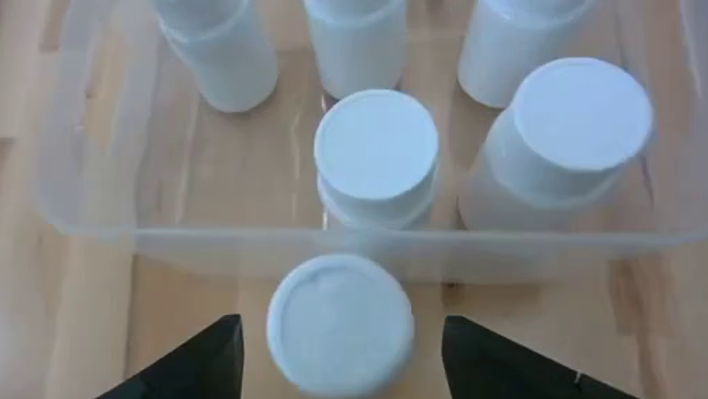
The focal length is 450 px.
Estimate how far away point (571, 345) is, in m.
0.17
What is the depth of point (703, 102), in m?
0.20
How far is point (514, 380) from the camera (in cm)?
7.5
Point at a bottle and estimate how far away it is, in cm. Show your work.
Position in the image: (213, 32)
Edge pixels: (185, 62), (262, 28)
Size in the image = sqrt((262 - 185)**2 + (62 - 28)**2) = 84 px
Actual size ~ 3.6 cm
Depth = focal length * actual size / size in the image = 450 * 3.6 / 84 = 19.3 cm
